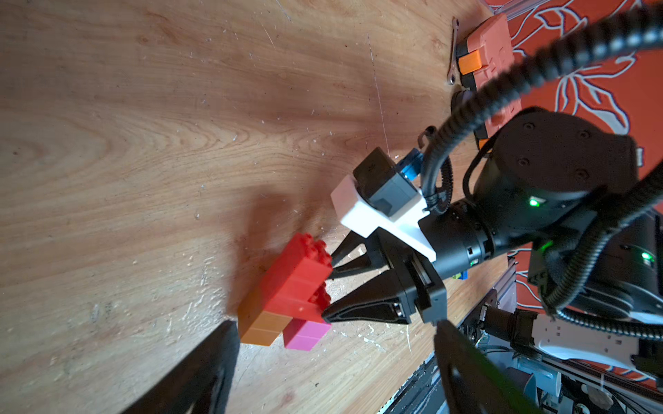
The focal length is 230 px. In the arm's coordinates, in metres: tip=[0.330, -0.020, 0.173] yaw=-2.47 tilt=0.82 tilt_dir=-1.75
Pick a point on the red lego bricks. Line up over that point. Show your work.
Red lego bricks: pixel (298, 279)
Going straight down, the gripper lands at: (230, 264)
Offset right in the image: about 0.039 m
Offset up in the image: about -0.008 m
Image right, in the arm's axes = (cos(yaw), sin(yaw)) = (cos(-2.47), sin(-2.47)) = (-0.783, -0.622)
Image up, in the arm's axes = (-sin(yaw), cos(yaw)) = (0.622, -0.783)
Move = offset right * image right + offset up * image up = 0.039 * (-0.783, -0.622) + (-0.008) * (0.622, -0.783) = (-0.036, -0.018) m
Goal = tip + move = (0.330, -0.020) + (-0.036, -0.018) = (0.294, -0.038) m
Length of the move = sqrt((-0.036)^2 + (-0.018)^2) = 0.040 m
Already lined up (within 0.02 m)? 0.040 >= 0.02, so no
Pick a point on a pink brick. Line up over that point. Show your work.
Pink brick: pixel (305, 333)
Going straight down, the gripper lands at: (230, 264)
Offset right in the image: about 0.059 m
Offset up in the image: about -0.064 m
Image right, in the arm's axes = (cos(yaw), sin(yaw)) = (cos(-2.47), sin(-2.47)) = (-0.783, -0.622)
Image up, in the arm's axes = (-sin(yaw), cos(yaw)) = (0.622, -0.783)
Move = offset right * image right + offset up * image up = 0.059 * (-0.783, -0.622) + (-0.064) * (0.622, -0.783) = (-0.086, 0.013) m
Goal = tip + move = (0.330, -0.020) + (-0.086, 0.013) = (0.244, -0.007) m
Length of the move = sqrt((-0.086)^2 + 0.013^2) = 0.087 m
Already lined up (within 0.02 m)? 0.087 >= 0.02, so no
